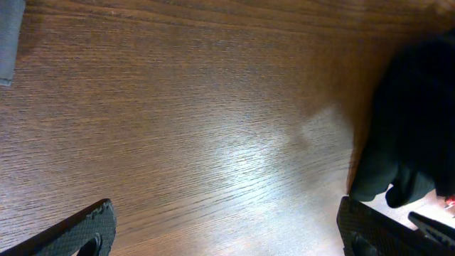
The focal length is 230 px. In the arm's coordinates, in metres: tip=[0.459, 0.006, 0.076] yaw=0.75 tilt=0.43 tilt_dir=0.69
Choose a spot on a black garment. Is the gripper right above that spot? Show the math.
Black garment: pixel (408, 153)
Where the gripper would land: (176, 124)
Gap right in the image: about 0.242 m
Gap up in the image: about -0.064 m
Image right, in the arm's axes = (cos(yaw), sin(yaw)) = (cos(0.75), sin(0.75)) = (0.732, 0.682)
Image up, in the arm's axes = (-sin(yaw), cos(yaw)) = (-0.682, 0.732)
Move = gap right * image right + gap up * image up = 0.242 * (0.732, 0.682) + (-0.064) * (-0.682, 0.732) = (0.221, 0.118) m
Target = tip + move = (0.459, 0.006) + (0.221, 0.118) = (0.680, 0.124) m
Length of the move = sqrt(0.221^2 + 0.118^2) = 0.251 m
Lined up (within 0.02 m)? 0.251 >= 0.02, so no
